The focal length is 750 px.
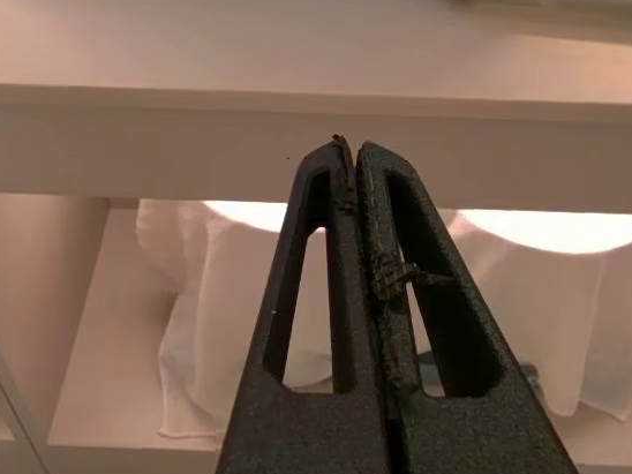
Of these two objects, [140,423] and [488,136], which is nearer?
[488,136]

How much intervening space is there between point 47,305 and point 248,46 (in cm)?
44.9

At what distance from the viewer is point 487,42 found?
465 mm

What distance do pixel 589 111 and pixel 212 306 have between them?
0.440m

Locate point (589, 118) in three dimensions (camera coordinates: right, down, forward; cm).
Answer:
(15.8, -6.9, 43.9)

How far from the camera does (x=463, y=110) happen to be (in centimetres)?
43.5

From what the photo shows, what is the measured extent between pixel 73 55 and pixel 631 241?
51.5cm

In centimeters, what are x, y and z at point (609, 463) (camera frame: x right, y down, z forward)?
(31.6, 24.3, 83.1)

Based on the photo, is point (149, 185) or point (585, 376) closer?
point (149, 185)

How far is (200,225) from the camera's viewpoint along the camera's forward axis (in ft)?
2.415

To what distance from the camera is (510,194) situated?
0.488m

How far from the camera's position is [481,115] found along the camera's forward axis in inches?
17.22

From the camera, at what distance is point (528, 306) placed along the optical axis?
73.0cm

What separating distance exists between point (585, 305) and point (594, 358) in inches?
4.27

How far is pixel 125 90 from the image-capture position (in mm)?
426

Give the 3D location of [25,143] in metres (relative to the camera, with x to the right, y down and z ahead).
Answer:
(-0.179, -0.058, 0.459)

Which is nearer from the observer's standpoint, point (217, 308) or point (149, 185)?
point (149, 185)

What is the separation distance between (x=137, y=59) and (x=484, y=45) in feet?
0.692

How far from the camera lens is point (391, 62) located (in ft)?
1.466

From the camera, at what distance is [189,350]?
81.4 centimetres

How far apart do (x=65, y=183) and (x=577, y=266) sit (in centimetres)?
45.3
